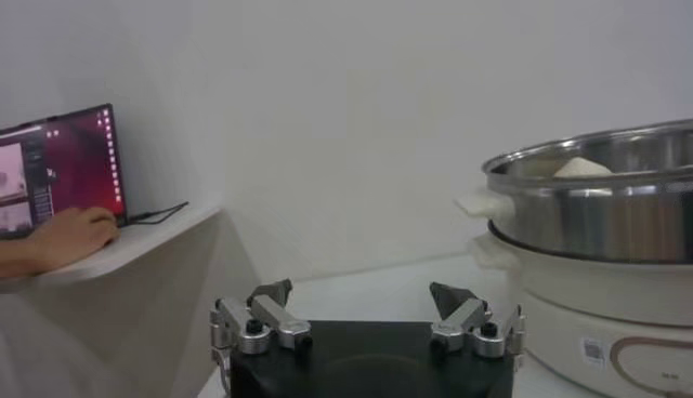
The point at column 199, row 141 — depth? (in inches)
29.3 inches from the camera.

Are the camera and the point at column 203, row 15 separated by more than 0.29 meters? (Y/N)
Y

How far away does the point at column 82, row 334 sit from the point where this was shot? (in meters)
Maybe 0.887 meters.

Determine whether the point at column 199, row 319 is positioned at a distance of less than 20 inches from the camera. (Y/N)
N

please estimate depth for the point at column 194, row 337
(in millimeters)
Approximately 853 millimeters.

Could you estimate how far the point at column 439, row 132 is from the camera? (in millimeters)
It's about 688 millimeters away.

